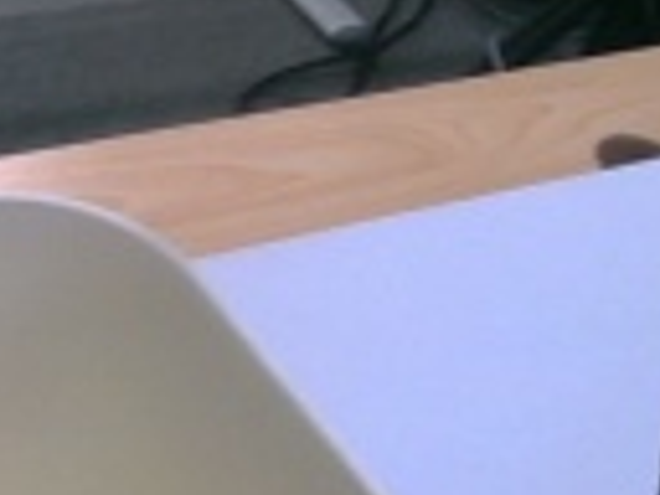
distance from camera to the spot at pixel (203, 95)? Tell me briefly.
About 171.8 centimetres.
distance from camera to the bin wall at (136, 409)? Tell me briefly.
About 20.0 centimetres.
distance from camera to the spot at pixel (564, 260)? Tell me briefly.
About 46.2 centimetres.
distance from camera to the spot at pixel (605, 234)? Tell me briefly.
About 48.3 centimetres.
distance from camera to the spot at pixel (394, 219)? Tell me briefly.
About 45.4 centimetres.
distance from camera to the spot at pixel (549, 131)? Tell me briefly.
About 57.6 centimetres.
